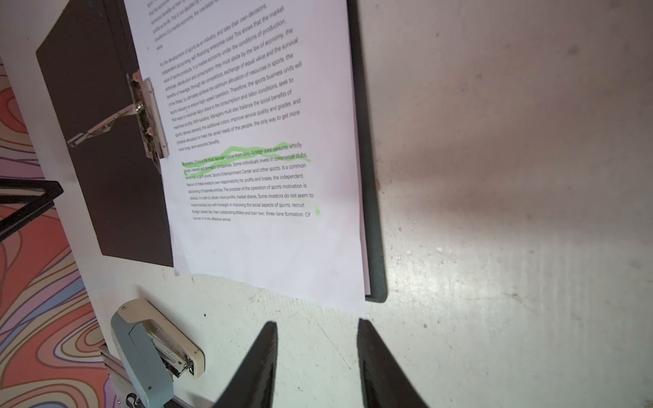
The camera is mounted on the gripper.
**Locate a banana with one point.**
No banana in view, so I can't say.

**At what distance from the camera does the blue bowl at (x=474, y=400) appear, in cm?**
No blue bowl in view, so I can't say.

